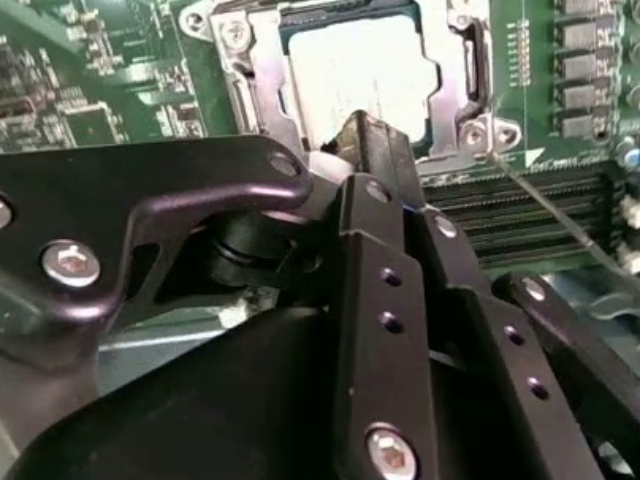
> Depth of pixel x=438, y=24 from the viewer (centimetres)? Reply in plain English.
From the viewpoint of this photo, pixel x=438, y=24 is 18.4 centimetres away.
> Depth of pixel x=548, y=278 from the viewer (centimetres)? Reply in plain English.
From the viewpoint of this photo, pixel x=548, y=278 is 24.8 centimetres away.
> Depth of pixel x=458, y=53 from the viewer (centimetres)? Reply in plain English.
From the viewpoint of this photo, pixel x=458, y=53 is 19.0 centimetres away.
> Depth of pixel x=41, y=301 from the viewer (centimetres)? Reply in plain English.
From the viewpoint of this photo, pixel x=41, y=301 is 6.9 centimetres away.
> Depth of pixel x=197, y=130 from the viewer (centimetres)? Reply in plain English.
From the viewpoint of this photo, pixel x=197, y=130 is 21.3 centimetres away.
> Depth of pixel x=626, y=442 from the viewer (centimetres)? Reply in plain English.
From the viewpoint of this photo, pixel x=626, y=442 is 10.1 centimetres away.
